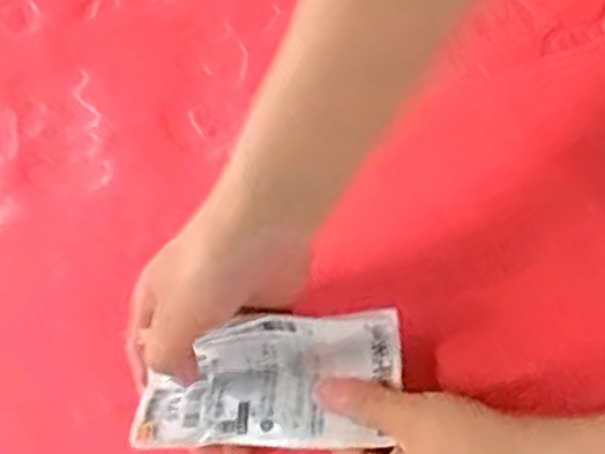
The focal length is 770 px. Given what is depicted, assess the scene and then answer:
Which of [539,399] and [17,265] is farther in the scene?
[17,265]

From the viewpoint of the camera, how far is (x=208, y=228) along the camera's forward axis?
36.0 cm

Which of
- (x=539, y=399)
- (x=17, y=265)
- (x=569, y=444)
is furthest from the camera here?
(x=17, y=265)

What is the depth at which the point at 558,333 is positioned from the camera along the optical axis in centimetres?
39.7

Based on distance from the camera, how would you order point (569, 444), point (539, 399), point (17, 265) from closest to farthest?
point (569, 444) < point (539, 399) < point (17, 265)

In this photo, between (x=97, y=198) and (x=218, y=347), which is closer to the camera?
(x=218, y=347)

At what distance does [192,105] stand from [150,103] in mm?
30

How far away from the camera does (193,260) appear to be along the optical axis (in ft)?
1.198

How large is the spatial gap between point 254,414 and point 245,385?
0.017 metres

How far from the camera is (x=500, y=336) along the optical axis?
40.1 centimetres

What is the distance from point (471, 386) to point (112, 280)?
22.5 centimetres

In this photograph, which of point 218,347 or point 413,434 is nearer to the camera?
point 413,434

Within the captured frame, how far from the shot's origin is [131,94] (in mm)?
530

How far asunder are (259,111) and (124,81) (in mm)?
213

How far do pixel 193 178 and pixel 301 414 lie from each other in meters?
0.179

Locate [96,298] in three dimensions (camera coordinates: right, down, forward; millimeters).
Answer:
(-120, 42, 481)

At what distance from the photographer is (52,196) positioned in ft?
1.698

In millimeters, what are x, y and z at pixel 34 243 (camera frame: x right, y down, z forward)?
(-163, 9, 505)

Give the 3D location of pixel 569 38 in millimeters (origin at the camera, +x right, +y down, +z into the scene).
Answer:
(169, -119, 465)

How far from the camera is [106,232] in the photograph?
49.8 centimetres

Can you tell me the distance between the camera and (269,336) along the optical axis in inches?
15.94

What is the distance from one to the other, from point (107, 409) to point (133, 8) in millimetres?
266

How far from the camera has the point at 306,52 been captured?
33.7 cm
